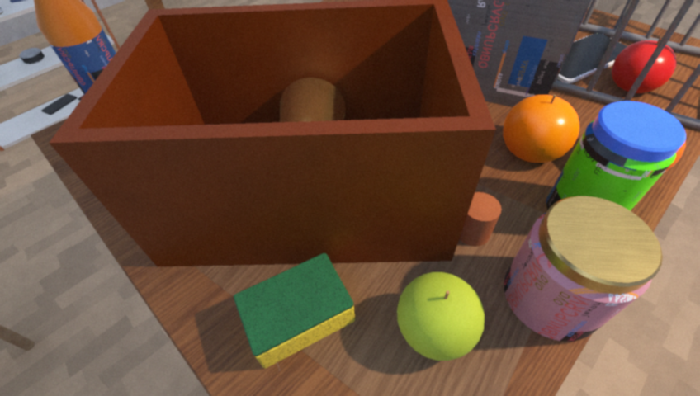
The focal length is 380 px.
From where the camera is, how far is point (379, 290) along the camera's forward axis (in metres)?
0.361

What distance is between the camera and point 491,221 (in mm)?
355

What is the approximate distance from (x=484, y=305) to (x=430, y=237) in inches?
3.19

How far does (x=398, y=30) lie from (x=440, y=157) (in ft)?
0.612

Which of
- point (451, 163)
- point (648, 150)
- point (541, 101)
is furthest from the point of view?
point (541, 101)

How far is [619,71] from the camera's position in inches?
20.44

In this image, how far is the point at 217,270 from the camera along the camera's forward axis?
382 mm

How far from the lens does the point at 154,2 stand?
2324 mm

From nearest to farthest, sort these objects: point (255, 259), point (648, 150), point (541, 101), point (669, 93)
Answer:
1. point (648, 150)
2. point (255, 259)
3. point (541, 101)
4. point (669, 93)

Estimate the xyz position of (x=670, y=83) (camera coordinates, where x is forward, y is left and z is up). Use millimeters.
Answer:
(549, -467, 166)

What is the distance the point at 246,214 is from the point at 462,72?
0.208 metres

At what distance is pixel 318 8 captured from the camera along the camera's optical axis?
36.9 centimetres

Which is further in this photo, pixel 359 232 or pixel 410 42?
pixel 410 42

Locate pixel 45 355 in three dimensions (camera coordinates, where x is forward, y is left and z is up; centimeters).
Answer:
(109.4, 88.2, -45.8)

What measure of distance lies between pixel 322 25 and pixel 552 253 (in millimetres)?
297

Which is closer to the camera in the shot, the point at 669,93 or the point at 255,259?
the point at 255,259

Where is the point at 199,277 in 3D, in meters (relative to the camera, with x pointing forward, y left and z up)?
(0.378, 0.151, -0.080)

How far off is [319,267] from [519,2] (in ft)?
1.225

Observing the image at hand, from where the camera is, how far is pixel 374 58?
410 millimetres

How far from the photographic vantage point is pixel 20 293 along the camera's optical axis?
4.023 feet

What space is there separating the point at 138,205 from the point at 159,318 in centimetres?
11.5

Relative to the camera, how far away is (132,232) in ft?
1.111
